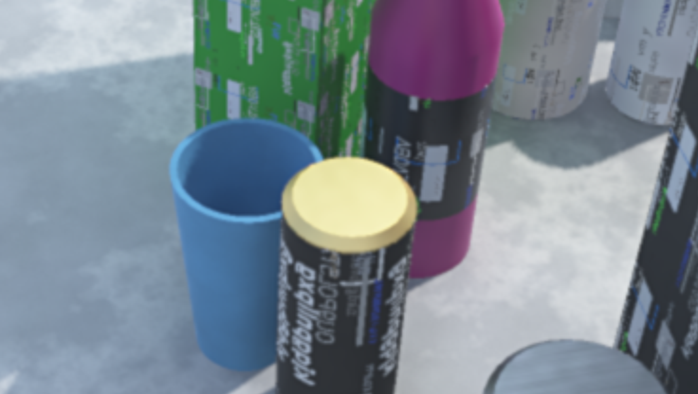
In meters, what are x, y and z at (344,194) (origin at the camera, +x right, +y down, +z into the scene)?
(-0.002, -0.001, 0.588)

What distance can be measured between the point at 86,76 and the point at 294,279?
0.29 m

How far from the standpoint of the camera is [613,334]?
2.370 ft

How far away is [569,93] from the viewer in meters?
0.82

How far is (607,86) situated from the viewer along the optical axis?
2.774 ft

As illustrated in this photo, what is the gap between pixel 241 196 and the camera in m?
0.68

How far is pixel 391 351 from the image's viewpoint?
0.63 metres

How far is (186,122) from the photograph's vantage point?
2.685 ft

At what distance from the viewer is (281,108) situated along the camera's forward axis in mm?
691

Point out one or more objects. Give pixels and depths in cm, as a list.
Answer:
- bottle [439, 46]: 64.5 cm
- cup [236, 247]: 62.6 cm

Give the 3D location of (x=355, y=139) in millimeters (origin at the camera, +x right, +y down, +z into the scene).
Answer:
(3, -29, 761)

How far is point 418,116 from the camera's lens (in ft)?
2.20
